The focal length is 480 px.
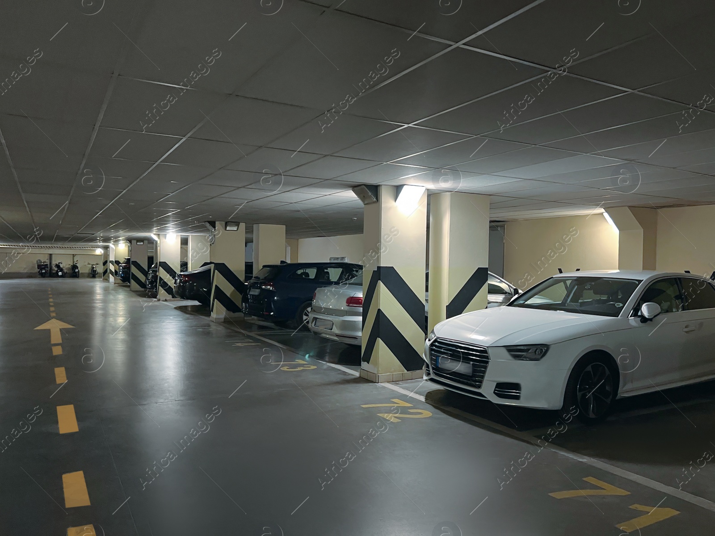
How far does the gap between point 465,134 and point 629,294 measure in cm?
256

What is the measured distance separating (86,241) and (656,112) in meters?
29.8

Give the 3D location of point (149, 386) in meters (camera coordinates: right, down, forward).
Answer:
(-2.46, 1.40, 5.71)

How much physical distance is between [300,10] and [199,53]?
699mm

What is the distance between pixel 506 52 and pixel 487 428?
10.7 feet

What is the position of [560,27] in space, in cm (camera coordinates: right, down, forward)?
(91, -108, 217)

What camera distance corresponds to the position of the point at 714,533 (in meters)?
2.67

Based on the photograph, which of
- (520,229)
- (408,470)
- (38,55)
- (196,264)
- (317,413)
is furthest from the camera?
(196,264)

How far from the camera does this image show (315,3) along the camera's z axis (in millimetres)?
2018

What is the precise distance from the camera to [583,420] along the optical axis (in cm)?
442

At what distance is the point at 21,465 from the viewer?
11.3 feet

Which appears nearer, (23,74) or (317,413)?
(23,74)

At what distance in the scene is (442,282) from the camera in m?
6.96

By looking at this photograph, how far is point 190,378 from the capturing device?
20.1ft

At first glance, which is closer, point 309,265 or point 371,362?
point 371,362

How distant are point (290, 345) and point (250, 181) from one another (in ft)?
11.4

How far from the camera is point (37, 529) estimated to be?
8.59 ft

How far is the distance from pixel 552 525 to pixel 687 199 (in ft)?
24.0

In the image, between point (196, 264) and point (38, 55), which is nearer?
point (38, 55)

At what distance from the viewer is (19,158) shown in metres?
5.03

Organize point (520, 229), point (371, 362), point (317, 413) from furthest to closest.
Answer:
point (520, 229), point (371, 362), point (317, 413)

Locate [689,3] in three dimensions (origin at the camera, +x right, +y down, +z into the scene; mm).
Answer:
(1350, -1076, 1963)

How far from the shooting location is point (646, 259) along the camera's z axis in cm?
932
